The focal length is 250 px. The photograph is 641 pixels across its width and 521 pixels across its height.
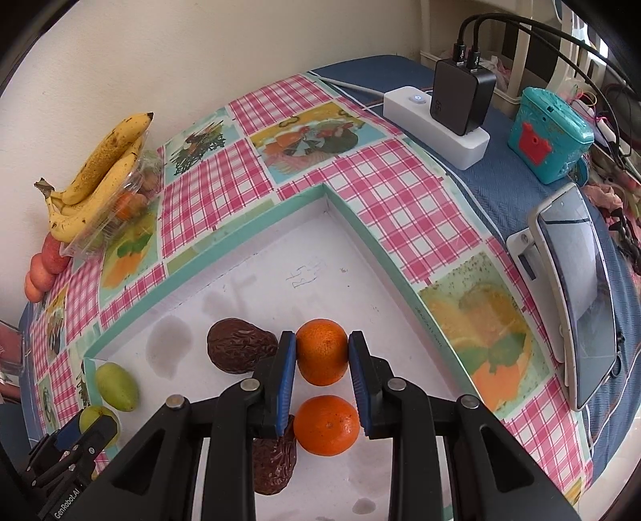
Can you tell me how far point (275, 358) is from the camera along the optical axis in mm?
96

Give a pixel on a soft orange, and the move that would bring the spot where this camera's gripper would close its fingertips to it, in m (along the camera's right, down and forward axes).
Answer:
(321, 351), offset (0.000, 0.000, -0.013)

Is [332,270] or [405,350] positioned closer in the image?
[405,350]

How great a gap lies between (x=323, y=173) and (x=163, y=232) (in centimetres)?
17.1

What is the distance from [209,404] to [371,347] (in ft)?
0.34

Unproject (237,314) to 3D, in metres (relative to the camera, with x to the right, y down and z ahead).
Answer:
(-0.059, 0.028, 0.171)

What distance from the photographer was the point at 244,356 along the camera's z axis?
0.13 meters

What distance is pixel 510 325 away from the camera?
135 millimetres

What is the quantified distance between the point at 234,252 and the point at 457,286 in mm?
163

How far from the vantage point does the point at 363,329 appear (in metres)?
0.15

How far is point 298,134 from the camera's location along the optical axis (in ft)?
0.77

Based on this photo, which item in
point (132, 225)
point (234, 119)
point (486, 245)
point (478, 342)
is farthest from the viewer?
point (234, 119)

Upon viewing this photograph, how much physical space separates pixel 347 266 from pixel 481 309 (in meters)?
0.10

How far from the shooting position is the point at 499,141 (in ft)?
0.64

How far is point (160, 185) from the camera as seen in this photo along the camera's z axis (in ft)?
0.86

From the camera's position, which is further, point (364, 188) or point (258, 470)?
point (364, 188)

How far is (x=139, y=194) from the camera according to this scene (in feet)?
0.73

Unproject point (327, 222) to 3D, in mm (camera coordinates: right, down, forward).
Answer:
(6, -40, 182)
